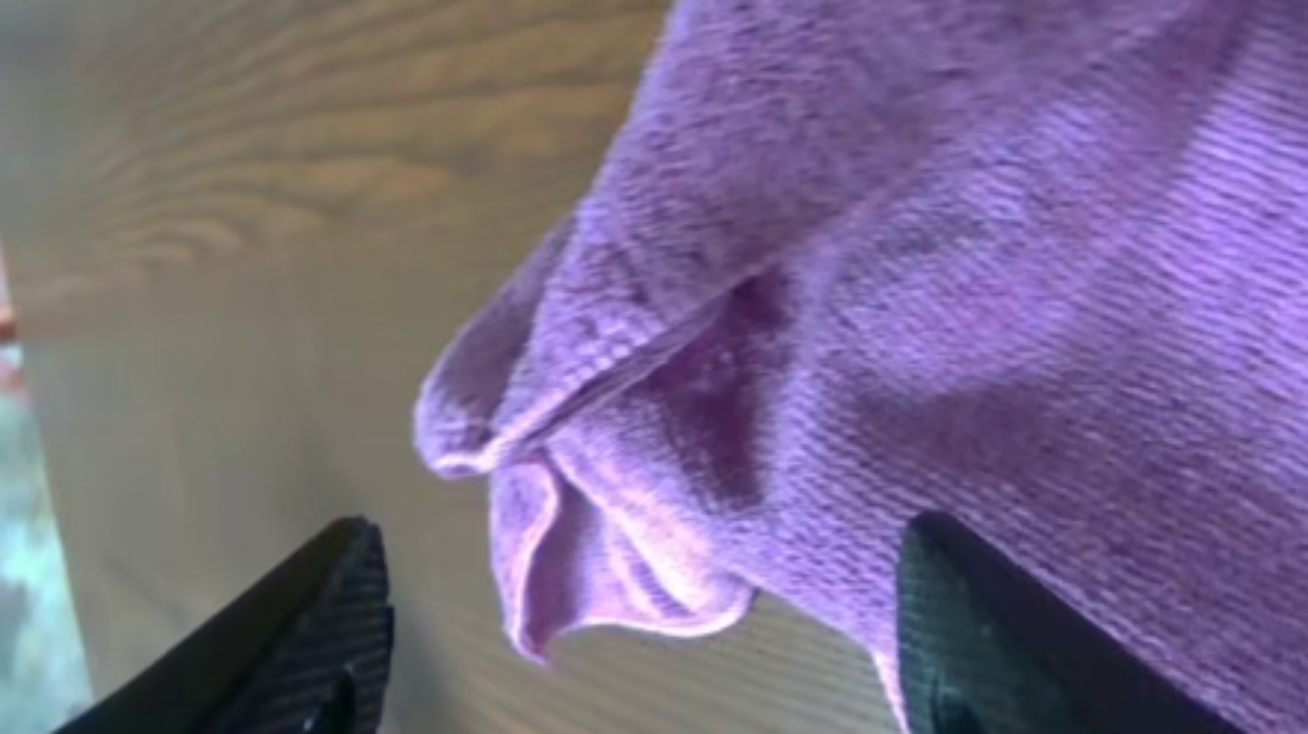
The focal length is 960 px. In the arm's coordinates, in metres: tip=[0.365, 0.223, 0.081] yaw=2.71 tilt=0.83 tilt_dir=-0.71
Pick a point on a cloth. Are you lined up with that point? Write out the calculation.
Cloth: pixel (1063, 250)
Going straight down, the gripper lands at: (1000, 388)
Gap right in the image ≈ 0.005 m
Gap up in the image ≈ 0.022 m
Image right, in the arm's axes = (cos(yaw), sin(yaw)) = (cos(2.71), sin(2.71)) = (-0.908, 0.418)
Image up, in the arm's axes = (-sin(yaw), cos(yaw)) = (-0.418, -0.908)
Move = gap right × image right + gap up × image up = 0.005 × (-0.908, 0.418) + 0.022 × (-0.418, -0.908) = (-0.014, -0.018) m
Target = tip + move = (0.365, 0.223) + (-0.014, -0.018) = (0.351, 0.205) m
Distance to move = √((-0.014)² + (-0.018)²) = 0.023 m
Lined up (within 0.02 m)? 0.023 ≥ 0.02, so no
